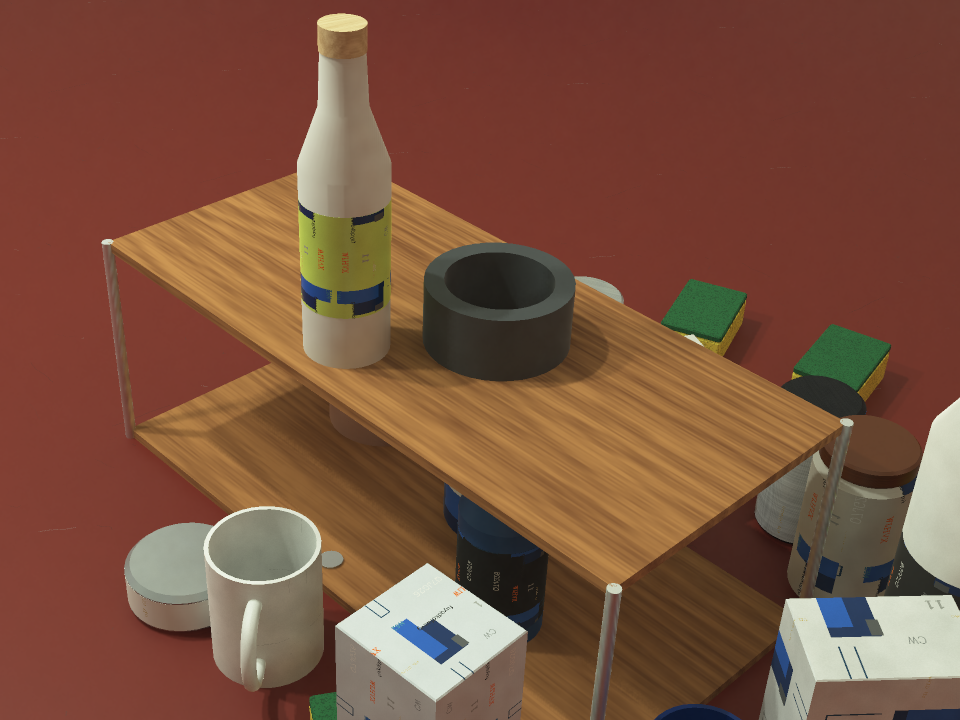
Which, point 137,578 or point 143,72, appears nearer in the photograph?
point 137,578

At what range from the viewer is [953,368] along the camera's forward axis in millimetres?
1312

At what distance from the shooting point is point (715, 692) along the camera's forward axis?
0.959 m

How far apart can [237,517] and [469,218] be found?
25.07 inches

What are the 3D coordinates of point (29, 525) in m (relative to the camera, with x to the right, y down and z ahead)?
(-0.346, 0.127, 1.078)

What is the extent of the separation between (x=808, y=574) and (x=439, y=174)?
0.762 m

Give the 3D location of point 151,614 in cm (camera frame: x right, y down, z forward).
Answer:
(-23.0, 17.8, 98.2)

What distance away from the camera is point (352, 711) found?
742 millimetres

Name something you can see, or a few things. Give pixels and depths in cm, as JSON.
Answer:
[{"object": "sponge", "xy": [707, 314], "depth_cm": 130.7}, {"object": "coin", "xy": [331, 559], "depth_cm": 104.6}]

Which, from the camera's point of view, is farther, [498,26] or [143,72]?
[498,26]

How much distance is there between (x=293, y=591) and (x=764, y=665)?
337 millimetres

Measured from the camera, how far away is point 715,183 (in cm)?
160.9

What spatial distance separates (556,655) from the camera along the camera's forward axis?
0.978m

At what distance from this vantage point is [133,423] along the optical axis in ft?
3.825

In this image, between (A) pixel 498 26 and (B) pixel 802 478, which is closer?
(B) pixel 802 478

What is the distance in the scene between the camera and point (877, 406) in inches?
49.45

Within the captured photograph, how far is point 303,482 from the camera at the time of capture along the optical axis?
3.682 feet

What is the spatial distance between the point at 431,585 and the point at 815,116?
1.205 metres
